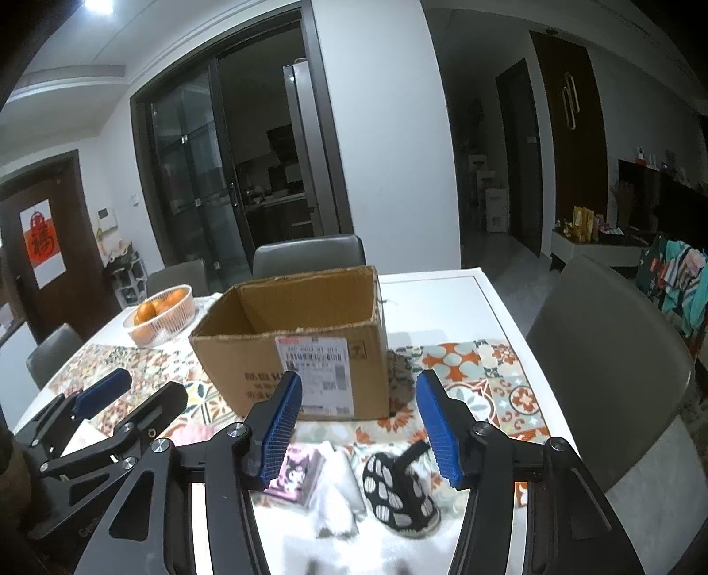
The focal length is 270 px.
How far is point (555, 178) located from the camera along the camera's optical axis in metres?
1.699

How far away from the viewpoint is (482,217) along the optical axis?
127.87 inches

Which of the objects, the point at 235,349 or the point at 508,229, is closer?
the point at 235,349

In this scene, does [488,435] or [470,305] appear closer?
[488,435]

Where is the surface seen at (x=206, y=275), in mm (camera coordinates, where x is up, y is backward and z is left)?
(106, -866, 541)

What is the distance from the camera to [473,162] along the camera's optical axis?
10.477 feet

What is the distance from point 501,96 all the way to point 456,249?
2609mm

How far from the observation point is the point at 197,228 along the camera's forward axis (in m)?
1.727

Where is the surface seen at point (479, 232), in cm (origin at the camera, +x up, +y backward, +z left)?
(94.2, -323.5, -159.5)

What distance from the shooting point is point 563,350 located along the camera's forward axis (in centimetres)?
36.2

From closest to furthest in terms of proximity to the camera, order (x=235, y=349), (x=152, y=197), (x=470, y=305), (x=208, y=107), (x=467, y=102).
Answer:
(x=235, y=349) → (x=470, y=305) → (x=208, y=107) → (x=152, y=197) → (x=467, y=102)

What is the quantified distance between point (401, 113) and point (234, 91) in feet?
10.219

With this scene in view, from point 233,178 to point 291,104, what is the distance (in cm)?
61.4

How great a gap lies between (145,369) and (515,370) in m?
0.760

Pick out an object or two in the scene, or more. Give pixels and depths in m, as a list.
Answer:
- packet [299, 478]: 0.235 m
- white cloth [341, 491]: 0.231 m
- black-and-white patterned pouch [398, 491]: 0.181 m

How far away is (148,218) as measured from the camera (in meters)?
1.583

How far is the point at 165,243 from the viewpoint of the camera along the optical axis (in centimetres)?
174.1

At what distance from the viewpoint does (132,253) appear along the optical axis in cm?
170.3
